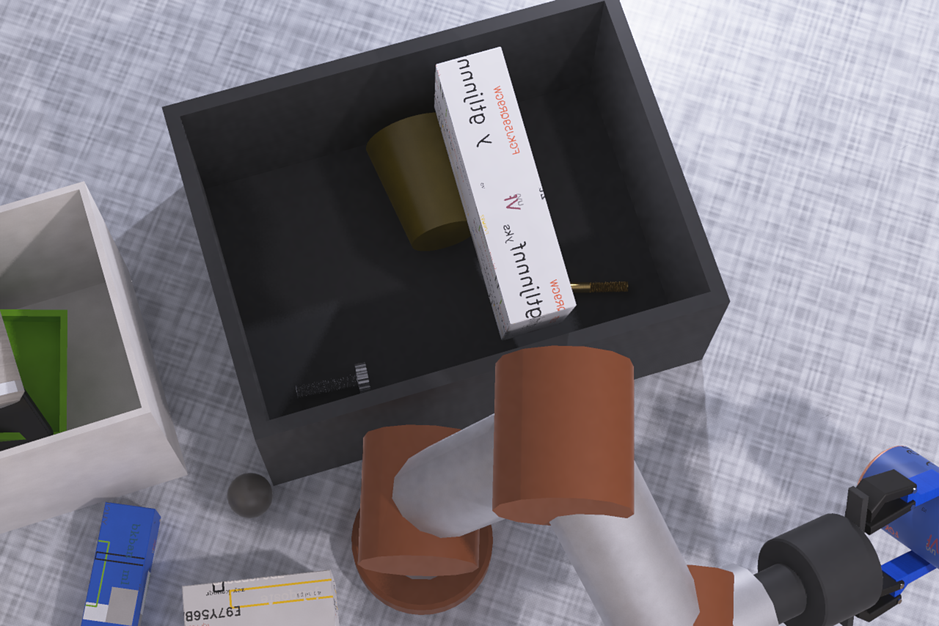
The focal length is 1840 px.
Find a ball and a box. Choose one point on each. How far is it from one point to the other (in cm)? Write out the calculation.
Ball: pixel (249, 495), depth: about 157.8 cm
Box: pixel (502, 194), depth: about 146.5 cm
Difference in the image plane: about 33.0 cm
Depth difference = 157.8 - 146.5 = 11.3 cm
Total distance = sqrt(difference in the image plane^2 + depth difference^2) = sqrt(33.0^2 + 11.3^2) = 34.9 cm
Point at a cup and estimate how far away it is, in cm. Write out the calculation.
Position in the image: (419, 182)
Edges: (398, 121), (435, 249)
Apparent size = sqrt((435 - 398)^2 + (249 - 121)^2) = 133 px
Actual size: about 12.0 cm
Distance = focal length * actual size / apparent size = 1840 * 12.0 / 133 = 166.0 cm
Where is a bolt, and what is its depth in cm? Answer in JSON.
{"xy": [598, 286], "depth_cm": 166.6}
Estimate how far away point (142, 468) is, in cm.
155.6
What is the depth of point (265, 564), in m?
1.60
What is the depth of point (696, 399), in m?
1.65
